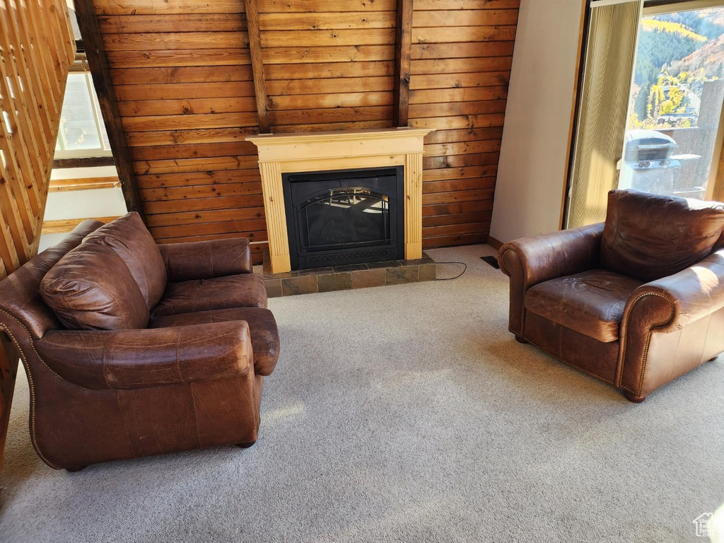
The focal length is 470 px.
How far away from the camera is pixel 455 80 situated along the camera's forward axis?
393 cm

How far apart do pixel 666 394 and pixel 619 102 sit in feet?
6.25

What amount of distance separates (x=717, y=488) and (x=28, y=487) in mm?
2663

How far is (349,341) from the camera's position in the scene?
296cm

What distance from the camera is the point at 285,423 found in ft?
7.22

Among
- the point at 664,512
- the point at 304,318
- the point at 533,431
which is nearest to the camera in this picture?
the point at 664,512

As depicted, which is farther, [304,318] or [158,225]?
[158,225]

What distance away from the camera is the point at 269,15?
3.38 m

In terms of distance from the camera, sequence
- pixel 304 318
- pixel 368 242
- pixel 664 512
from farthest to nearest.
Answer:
pixel 368 242, pixel 304 318, pixel 664 512

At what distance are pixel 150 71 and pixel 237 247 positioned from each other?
64.5 inches

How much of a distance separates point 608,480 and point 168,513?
65.6 inches

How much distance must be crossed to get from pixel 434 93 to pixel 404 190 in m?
0.88

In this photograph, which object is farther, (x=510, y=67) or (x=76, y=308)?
(x=510, y=67)

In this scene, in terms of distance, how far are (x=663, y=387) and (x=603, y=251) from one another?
2.81ft

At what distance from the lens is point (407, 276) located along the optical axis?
387 cm

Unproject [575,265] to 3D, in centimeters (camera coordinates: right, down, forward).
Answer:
(128, -4, 280)

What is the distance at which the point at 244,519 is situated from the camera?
168 cm

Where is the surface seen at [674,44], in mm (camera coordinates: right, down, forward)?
(1916, -1392, 2854)

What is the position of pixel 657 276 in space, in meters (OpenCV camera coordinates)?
(1.61, 0.03, 2.54)

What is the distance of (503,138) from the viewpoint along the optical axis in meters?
4.29

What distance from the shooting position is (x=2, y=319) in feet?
5.48

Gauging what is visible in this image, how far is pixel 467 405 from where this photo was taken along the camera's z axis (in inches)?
89.7

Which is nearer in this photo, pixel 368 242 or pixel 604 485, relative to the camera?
pixel 604 485
